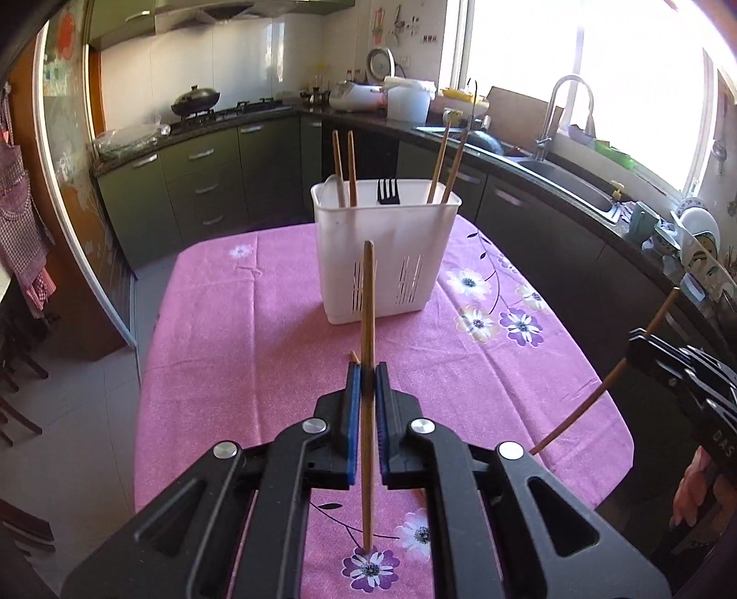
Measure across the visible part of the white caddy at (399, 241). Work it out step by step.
Actual size ≈ 13.8 cm
Edges: (316, 249), (449, 237)
Apparent size = √((449 − 316)² + (249 − 237)²) = 134 px
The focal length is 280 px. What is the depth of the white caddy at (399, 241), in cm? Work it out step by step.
Depth = focal length × actual size ÷ apparent size = 280 × 13.8 ÷ 134 = 28.8 cm
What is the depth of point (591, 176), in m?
0.816
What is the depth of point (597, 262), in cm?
54.9
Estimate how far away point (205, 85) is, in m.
1.283
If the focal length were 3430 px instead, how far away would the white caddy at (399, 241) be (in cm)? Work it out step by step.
Depth = focal length × actual size ÷ apparent size = 3430 × 13.8 ÷ 134 = 353.2 cm
